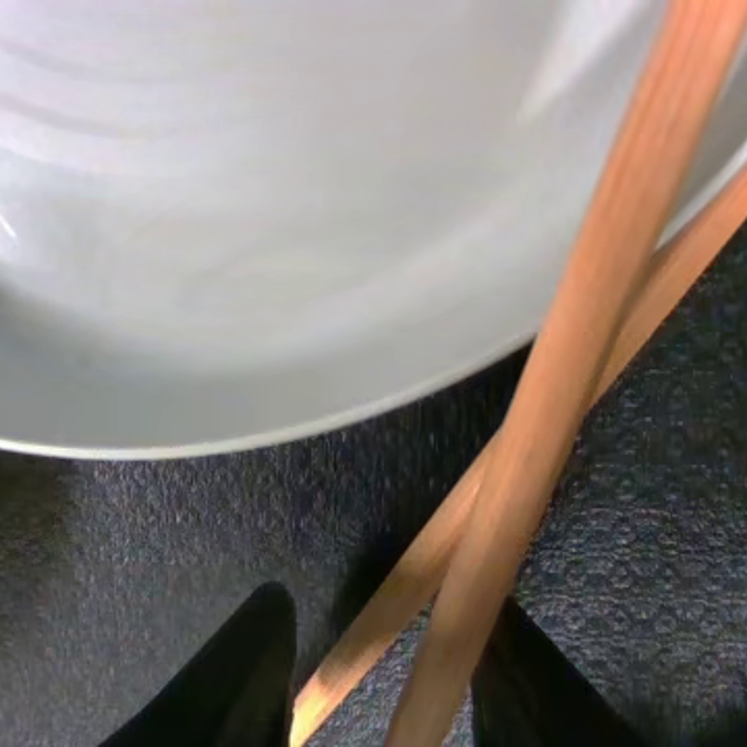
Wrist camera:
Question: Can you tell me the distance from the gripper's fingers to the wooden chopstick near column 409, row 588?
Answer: 6 mm

